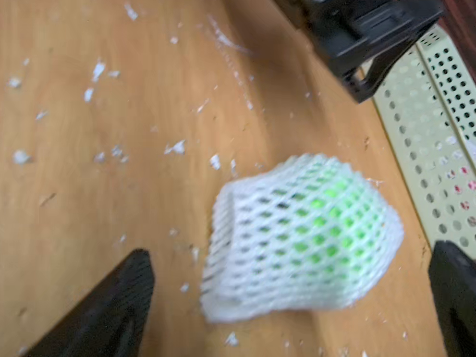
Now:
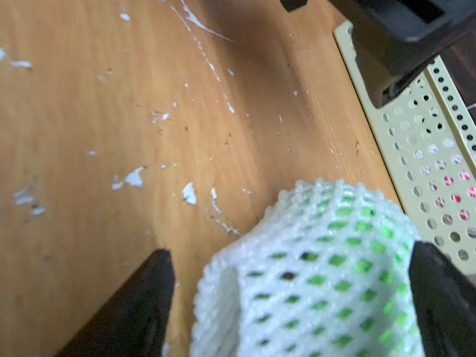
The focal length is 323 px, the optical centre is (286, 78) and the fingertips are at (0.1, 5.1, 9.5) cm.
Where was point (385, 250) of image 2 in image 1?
[336, 195]
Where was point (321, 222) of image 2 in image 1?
[293, 176]
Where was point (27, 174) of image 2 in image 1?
[118, 138]
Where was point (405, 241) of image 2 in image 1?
[355, 192]
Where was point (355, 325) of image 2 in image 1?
[309, 237]
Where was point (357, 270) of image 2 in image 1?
[311, 204]
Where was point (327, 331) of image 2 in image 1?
[288, 238]
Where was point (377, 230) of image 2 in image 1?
[333, 183]
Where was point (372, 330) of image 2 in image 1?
[323, 245]
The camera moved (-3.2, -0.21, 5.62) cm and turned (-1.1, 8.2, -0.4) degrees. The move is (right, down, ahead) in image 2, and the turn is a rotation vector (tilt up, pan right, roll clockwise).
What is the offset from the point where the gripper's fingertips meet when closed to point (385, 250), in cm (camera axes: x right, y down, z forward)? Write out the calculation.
Same point in image 1: (336, 195)
Lens distortion: small
Without the rotation = (336, 195) rotated by (1.1, -8.2, 0.4) degrees = (288, 187)
Disparity in x = 288 - 385 = -97 px
Pixels from centre = 288 - 286 = 2 px
Depth = (focal length × move right - pixels from centre × move ahead) / disparity = (323 × (-3.2) - 2 × 5.62) / (-97) = (-1033.6 - 11.24) / (-97) = -1044.84 / (-97) = 10.8 cm
Right of the camera ≈ 3.3 cm
Down from the camera ≈ 5.3 cm
Offset = (right, down, depth) - fingertips = (3.3, 5.3, 10.8) - (0.1, 5.1, 9.5) = (3.2, 0.2, 1.3) cm
Between the fingers? maybe
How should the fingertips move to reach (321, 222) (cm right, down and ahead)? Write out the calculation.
Same point in image 1: (293, 176)
Lens distortion: small
Without the rotation = (293, 176) rotated by (1.1, -8.2, 0.4) degrees = (246, 170)
Disparity in x = 246 - 321 = -75 px
Pixels from centre = 246 - 286 = -40 px
Depth = (focal length × move right - pixels from centre × move ahead) / disparity = (323 × (-3.2) - (-40) × 5.62) / (-75) = (-1033.6 - (-224.8)) / (-75) = -808.8 / (-75) = 10.8 cm
Right of the camera ≈ 1.2 cm
Down from the camera ≈ 4.5 cm
Offset = (right, down, depth) - fingertips = (1.2, 4.5, 10.8) - (0.1, 5.1, 9.5) = (1.1, -0.6, 1.3) cm
Between the fingers? maybe
